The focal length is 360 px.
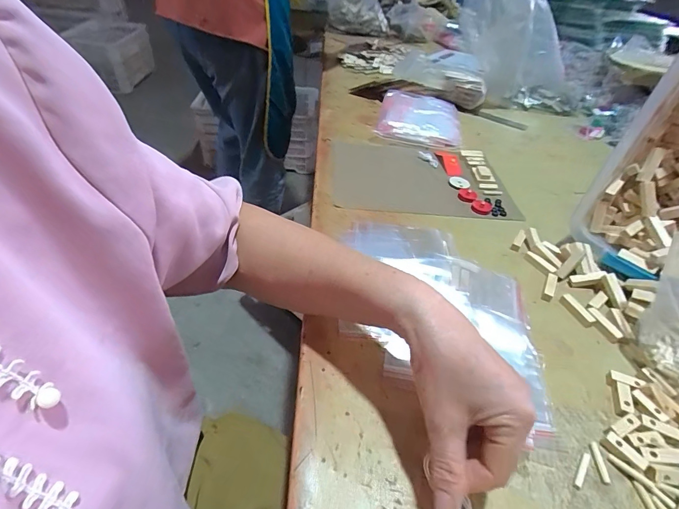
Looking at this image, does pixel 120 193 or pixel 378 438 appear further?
pixel 378 438

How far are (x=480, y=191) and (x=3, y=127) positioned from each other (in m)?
0.601

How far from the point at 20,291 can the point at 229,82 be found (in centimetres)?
95.7

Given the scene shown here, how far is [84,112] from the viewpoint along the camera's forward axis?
195 mm

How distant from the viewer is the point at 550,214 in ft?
1.948

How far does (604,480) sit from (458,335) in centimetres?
18.6

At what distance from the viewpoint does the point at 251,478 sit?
36.7cm

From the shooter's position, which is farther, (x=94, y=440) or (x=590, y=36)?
(x=590, y=36)

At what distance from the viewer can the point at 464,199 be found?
596 millimetres

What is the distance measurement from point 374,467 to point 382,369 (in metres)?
0.086

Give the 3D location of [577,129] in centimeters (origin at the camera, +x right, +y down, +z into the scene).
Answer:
(58.9, -30.9, 90.0)

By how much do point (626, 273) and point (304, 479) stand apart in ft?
1.452

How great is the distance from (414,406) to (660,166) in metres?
0.422

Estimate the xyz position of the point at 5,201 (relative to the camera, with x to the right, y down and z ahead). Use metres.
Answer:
(-0.163, -0.026, 0.178)

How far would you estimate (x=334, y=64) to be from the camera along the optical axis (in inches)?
47.85

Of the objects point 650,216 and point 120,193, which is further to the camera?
point 650,216

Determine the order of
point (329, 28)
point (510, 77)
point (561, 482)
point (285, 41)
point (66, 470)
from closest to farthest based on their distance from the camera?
point (66, 470) < point (561, 482) < point (285, 41) < point (510, 77) < point (329, 28)

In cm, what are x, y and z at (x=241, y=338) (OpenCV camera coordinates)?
(-33.6, 28.9, 124.6)

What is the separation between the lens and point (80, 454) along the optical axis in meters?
0.209

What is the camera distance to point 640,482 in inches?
11.16

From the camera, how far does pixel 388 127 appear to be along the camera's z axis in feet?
2.405

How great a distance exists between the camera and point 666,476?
0.282 m

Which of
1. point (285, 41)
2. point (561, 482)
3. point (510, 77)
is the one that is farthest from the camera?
point (510, 77)
